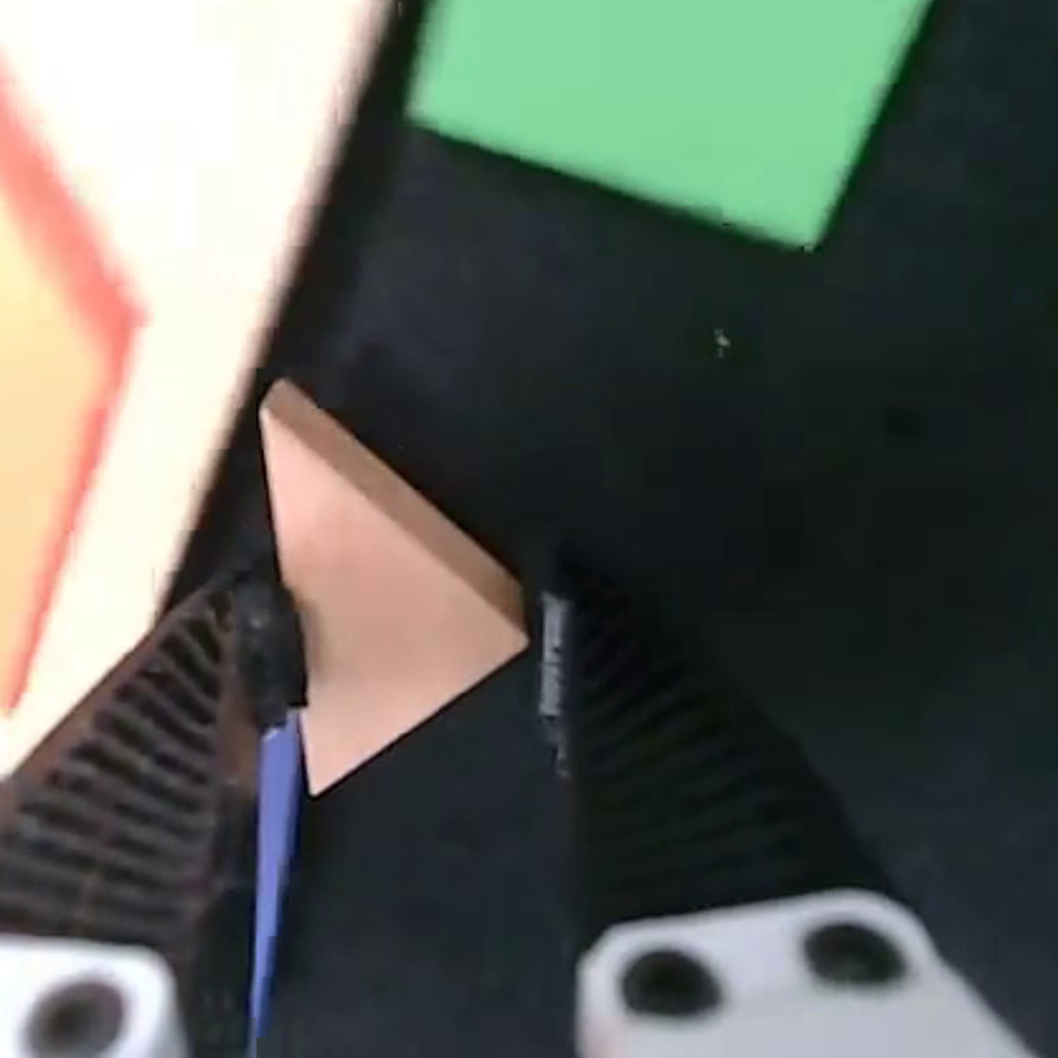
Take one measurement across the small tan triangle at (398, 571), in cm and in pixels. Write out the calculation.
True size ≈ 2.3 cm
Edge pixels: (287, 588), (493, 558)
Apparent size = sqrt((493 - 287)^2 + (588 - 558)^2) = 208 px
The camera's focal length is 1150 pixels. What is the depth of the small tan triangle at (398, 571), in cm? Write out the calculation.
Distance from the camera = focal length * true size / apparent size = 1150 * 2.3 / 208 = 12.7 cm
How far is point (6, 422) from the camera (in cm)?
11.6
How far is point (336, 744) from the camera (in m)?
0.137
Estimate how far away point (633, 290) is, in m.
0.118
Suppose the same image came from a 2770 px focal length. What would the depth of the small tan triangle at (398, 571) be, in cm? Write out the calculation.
Distance from the camera = focal length * true size / apparent size = 2770 * 2.3 / 208 = 30.6 cm
